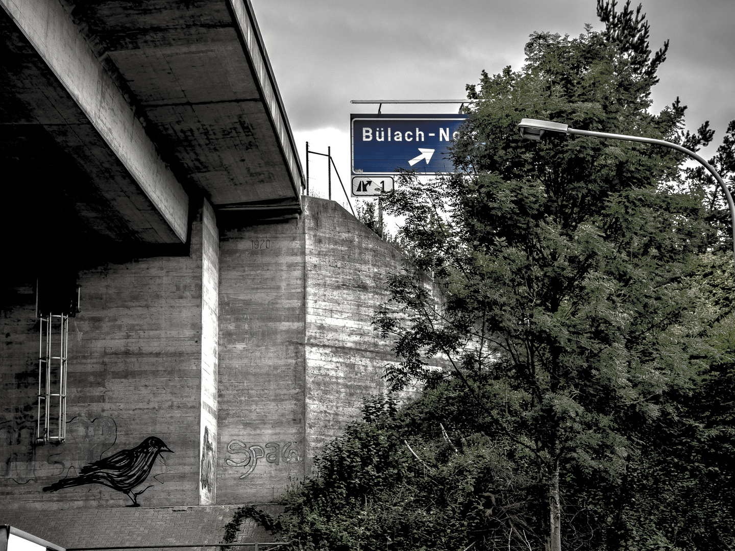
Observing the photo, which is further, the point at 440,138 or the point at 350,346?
the point at 440,138

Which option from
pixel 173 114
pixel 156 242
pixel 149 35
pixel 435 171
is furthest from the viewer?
pixel 435 171

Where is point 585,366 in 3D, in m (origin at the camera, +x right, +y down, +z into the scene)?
(3.98, 1.67, 14.28)

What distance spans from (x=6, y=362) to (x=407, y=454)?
9.66 metres

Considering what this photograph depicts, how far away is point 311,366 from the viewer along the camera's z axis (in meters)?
20.4

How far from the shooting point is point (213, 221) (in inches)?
807

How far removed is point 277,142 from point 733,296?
54.4ft

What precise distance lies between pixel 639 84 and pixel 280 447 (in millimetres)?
12060

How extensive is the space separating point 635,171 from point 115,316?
12.2 m

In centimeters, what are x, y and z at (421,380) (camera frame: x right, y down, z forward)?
(118, 229, 1697)

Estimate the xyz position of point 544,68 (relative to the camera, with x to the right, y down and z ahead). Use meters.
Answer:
(3.78, -4.41, 16.64)

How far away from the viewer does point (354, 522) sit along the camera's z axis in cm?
1680

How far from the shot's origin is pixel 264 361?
20.4 metres

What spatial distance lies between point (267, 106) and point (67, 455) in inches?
361

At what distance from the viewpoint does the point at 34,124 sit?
512 inches

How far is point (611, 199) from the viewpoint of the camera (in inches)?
587

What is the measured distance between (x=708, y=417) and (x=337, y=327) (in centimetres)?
985

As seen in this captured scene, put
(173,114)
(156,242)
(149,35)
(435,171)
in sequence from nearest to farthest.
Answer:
(149,35) → (173,114) → (156,242) → (435,171)

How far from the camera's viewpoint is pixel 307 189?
22960 mm

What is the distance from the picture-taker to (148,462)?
58.7 feet

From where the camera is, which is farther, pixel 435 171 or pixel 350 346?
pixel 435 171

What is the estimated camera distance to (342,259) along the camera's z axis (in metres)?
21.7

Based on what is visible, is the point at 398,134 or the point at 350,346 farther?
the point at 398,134
